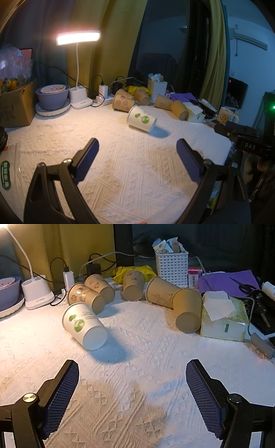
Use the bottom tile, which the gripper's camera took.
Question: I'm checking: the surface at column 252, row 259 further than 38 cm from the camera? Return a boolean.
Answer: true

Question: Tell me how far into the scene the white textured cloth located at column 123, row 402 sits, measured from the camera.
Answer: 23.4 cm

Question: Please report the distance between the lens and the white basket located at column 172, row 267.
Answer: 51.8 cm

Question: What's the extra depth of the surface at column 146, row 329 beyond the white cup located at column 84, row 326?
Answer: 8.1 cm

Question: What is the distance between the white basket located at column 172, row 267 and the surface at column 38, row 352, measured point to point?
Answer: 43.8 cm

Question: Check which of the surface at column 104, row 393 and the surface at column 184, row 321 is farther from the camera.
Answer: the surface at column 184, row 321

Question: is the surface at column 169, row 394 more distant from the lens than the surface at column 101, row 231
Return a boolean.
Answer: false

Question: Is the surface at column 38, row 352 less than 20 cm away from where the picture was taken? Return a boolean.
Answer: false

